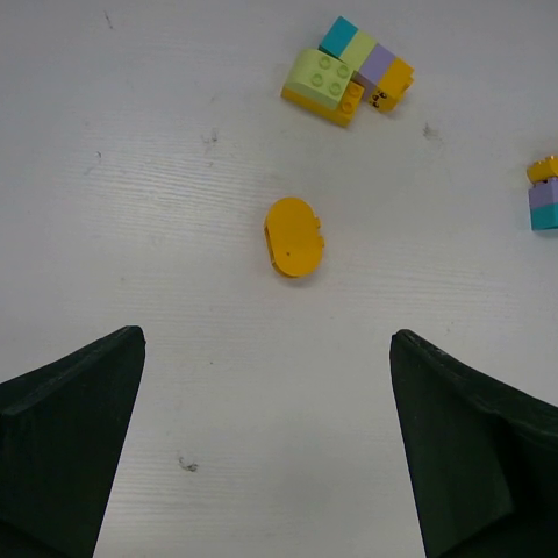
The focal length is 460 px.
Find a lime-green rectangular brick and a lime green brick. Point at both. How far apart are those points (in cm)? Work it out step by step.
Lime-green rectangular brick: pixel (363, 43), depth ≈ 37.0 cm
Lime green brick: pixel (320, 76), depth ≈ 35.6 cm
Difference across the image ≈ 5.0 cm
Depth difference = 37.0 - 35.6 = 1.4 cm
Straight-line distance = √(difference across the image² + depth difference²) = √(5.0² + 1.4²) = 5.2 cm
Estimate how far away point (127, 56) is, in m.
0.380
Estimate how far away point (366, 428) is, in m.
0.389
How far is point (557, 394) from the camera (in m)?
0.411
